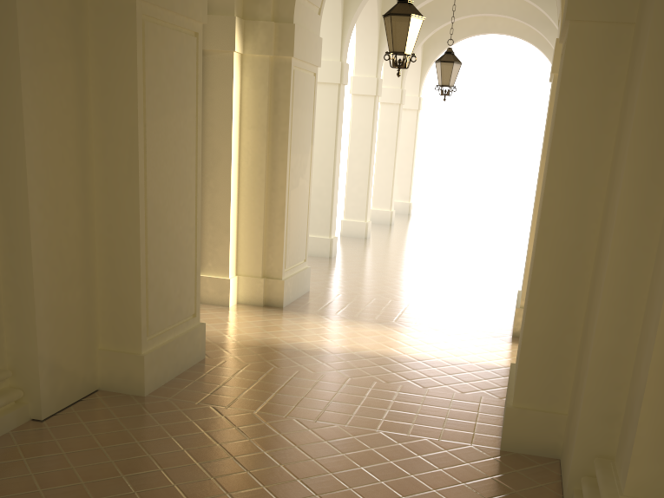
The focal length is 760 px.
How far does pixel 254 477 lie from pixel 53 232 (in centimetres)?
277

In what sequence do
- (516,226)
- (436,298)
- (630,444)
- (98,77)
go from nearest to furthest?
(630,444) < (98,77) < (436,298) < (516,226)

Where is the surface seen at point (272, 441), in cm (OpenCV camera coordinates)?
(-53, 168, 655)

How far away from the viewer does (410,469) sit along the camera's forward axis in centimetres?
612

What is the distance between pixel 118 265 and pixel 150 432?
171 cm

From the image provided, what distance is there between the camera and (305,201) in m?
12.7

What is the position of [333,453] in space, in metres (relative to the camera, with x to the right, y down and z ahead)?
(0.01, 1.74, 6.36)

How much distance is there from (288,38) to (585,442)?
7624 mm

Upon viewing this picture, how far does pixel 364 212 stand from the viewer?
20602mm

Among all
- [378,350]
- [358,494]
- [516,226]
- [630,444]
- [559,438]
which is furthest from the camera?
[516,226]

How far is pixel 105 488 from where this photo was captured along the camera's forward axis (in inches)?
216

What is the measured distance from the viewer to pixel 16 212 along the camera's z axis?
6449 mm

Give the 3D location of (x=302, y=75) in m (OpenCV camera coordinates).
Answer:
(-0.42, -2.51, 11.92)

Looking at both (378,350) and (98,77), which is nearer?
(98,77)

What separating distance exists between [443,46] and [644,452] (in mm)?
23893

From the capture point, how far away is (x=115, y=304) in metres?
7.47

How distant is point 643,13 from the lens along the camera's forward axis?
563 centimetres

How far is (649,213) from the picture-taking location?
5.24 metres

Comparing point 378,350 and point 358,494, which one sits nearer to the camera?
point 358,494

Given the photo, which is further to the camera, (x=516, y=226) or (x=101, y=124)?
(x=516, y=226)

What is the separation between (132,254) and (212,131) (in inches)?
171

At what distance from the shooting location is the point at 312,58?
40.0ft

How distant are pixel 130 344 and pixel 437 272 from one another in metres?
9.52
